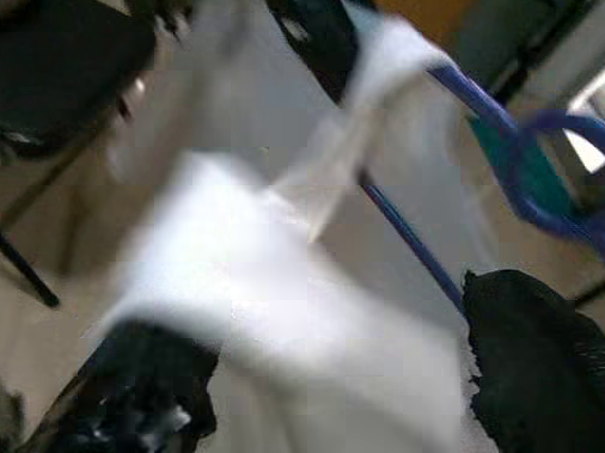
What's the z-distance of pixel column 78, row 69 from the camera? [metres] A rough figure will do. 0.79m
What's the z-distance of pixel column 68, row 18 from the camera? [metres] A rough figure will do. 0.83m
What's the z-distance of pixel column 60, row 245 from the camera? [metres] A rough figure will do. 0.94m
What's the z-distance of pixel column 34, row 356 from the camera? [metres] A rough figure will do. 0.83m
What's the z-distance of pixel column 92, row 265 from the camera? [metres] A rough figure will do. 0.94m
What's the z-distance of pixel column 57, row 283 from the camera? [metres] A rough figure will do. 0.90m
